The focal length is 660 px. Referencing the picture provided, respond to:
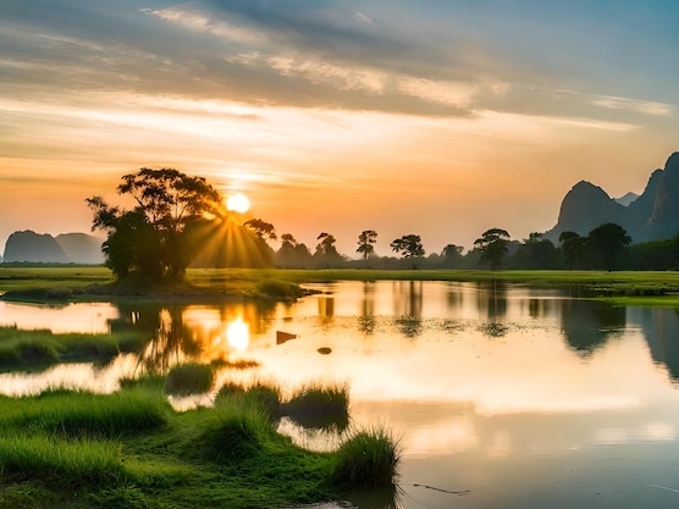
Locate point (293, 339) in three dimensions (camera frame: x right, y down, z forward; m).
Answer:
(-2.58, 4.82, 37.27)

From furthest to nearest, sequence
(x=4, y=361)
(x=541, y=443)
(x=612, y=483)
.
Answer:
(x=4, y=361) → (x=541, y=443) → (x=612, y=483)

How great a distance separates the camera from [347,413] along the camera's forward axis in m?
19.2

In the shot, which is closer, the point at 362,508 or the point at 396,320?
the point at 362,508

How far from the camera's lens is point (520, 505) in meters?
12.2

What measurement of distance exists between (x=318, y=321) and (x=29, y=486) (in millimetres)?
37540

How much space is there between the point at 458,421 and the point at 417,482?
5.51m

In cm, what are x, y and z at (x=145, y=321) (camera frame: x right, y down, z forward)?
(-1426, 496, 4893)

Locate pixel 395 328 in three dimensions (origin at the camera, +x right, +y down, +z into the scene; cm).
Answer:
(368, 494, 4363)

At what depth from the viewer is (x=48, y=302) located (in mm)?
68442

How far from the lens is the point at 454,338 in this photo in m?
38.4

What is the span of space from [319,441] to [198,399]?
19.2 feet

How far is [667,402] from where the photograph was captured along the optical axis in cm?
2137

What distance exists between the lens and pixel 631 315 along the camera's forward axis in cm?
5211

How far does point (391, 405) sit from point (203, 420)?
7283mm

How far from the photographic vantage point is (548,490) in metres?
13.1

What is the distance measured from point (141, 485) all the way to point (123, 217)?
71.8m

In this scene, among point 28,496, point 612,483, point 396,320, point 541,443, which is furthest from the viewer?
point 396,320

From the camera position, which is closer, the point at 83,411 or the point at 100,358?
the point at 83,411

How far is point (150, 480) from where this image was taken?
11610 millimetres

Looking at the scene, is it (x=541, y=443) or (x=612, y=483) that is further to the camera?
(x=541, y=443)

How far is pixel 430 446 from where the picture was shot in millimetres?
16039

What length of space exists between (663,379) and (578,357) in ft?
19.3
